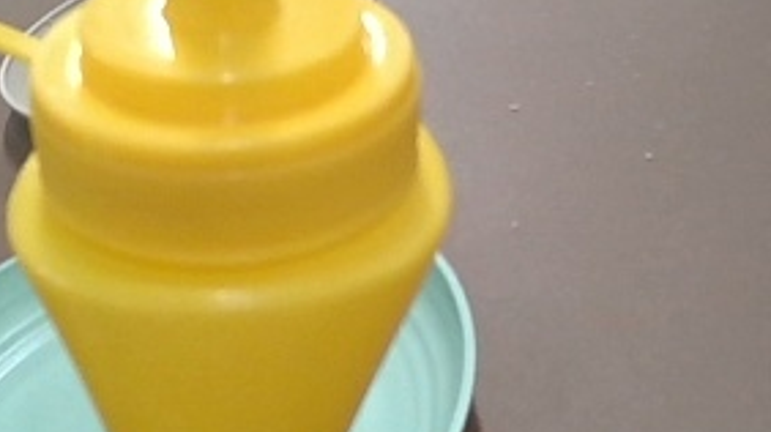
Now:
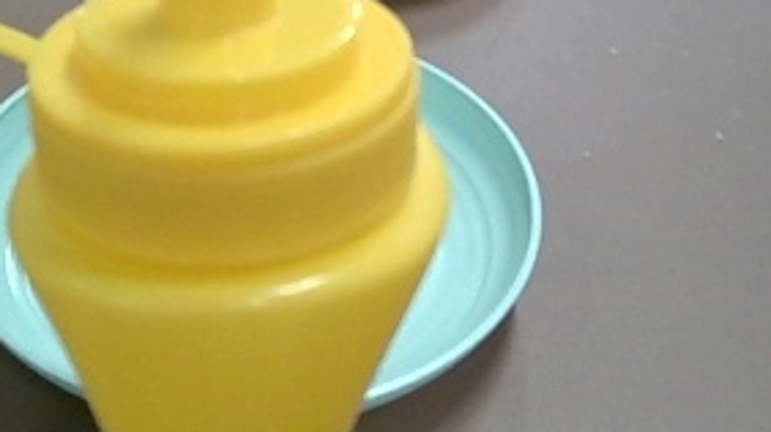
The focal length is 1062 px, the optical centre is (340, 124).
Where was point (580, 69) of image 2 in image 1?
[485, 136]
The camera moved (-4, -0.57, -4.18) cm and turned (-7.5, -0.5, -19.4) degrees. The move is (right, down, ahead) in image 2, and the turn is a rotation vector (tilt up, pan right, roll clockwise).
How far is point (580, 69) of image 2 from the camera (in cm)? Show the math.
Same point in image 1: (485, 136)
Lens distortion: small
With the camera's turn undone = (485, 136) rotated by (7.5, 0.5, 19.4) degrees = (506, 49)
Shift in x = 506 - 580 = -74 px
Pixels from centre = 506 - 340 = 166 px
Depth = (focal length * move right - pixels from centre * move ahead) / shift = (1062 * (-4) - 166 * (-4.18)) / (-74) = (-4248 - (-693.88)) / (-74) = -3554.12 / (-74) = 48.0 cm
